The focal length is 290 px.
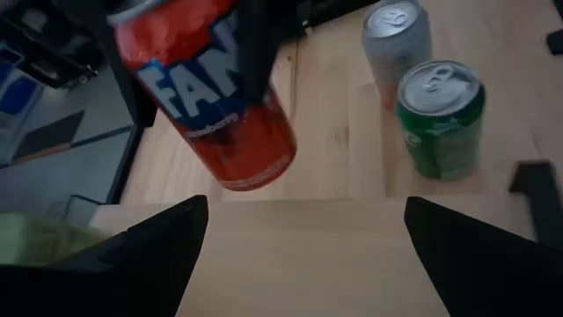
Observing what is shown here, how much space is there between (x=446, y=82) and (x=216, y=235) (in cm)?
21.3

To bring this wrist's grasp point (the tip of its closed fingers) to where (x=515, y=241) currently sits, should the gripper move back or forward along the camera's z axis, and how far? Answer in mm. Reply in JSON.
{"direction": "back", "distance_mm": 40}

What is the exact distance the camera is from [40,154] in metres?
2.86

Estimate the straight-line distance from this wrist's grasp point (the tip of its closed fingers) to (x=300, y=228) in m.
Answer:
0.09

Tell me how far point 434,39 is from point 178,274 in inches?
16.75

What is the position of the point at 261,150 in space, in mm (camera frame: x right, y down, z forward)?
(-13, -6, 166)

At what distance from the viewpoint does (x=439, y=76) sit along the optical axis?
216 millimetres

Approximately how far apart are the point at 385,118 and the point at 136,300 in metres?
0.35

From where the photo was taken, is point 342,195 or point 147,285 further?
point 342,195

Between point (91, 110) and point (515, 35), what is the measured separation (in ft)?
10.53

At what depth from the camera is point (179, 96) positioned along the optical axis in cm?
13.8

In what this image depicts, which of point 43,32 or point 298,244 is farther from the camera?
point 43,32

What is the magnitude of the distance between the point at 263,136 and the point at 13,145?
14.797 ft

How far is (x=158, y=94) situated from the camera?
0.457 feet

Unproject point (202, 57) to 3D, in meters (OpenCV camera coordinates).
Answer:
(-0.037, -0.047, 0.129)

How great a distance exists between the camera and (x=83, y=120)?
8.942ft

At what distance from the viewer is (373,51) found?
11.25 inches

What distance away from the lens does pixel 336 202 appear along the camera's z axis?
0.19m

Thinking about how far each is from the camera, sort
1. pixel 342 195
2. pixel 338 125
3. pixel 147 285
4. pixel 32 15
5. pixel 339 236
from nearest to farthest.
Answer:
pixel 147 285 → pixel 339 236 → pixel 342 195 → pixel 338 125 → pixel 32 15

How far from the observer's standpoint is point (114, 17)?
0.13m

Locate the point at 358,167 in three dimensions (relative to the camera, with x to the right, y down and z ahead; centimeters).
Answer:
(9.3, 0.8, 35.2)

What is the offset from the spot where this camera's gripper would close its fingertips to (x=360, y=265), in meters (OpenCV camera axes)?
(0.035, 0.042, 0.058)

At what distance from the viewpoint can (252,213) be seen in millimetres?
221

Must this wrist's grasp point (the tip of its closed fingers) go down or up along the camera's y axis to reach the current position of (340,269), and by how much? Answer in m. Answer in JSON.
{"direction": "down", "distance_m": 0.046}

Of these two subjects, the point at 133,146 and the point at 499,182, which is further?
the point at 133,146

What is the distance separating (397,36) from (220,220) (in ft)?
0.75

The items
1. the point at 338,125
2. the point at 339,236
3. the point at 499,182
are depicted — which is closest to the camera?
the point at 339,236
